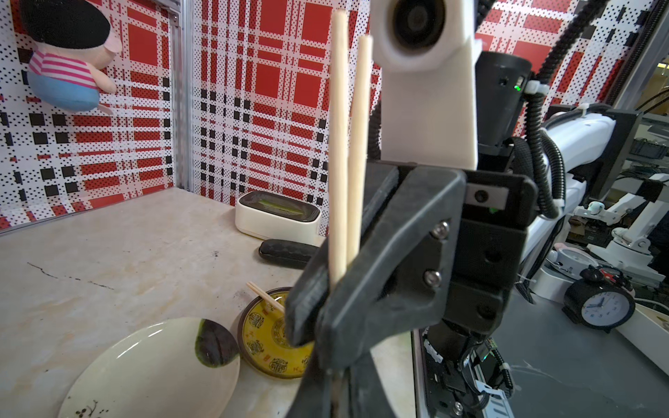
the yellow plate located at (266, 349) left-right offset from the gripper axis: left by 3.8 inches
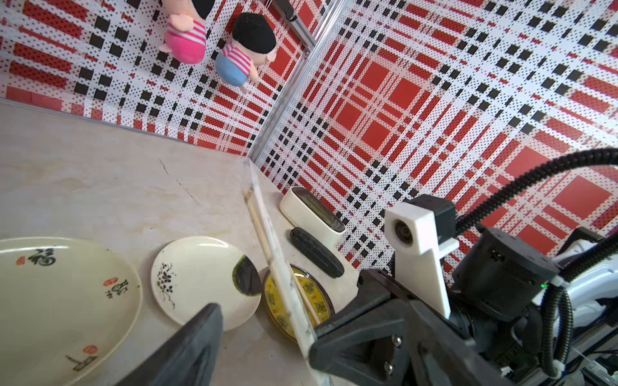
the white plate located at (191, 280) left-right offset from the gripper axis: left by 6.5 inches
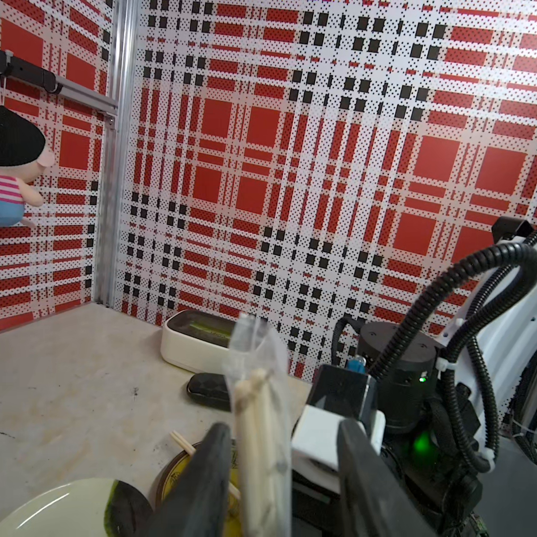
the stick located at (177, 437) left-right offset from the gripper axis: left by 5.5 inches
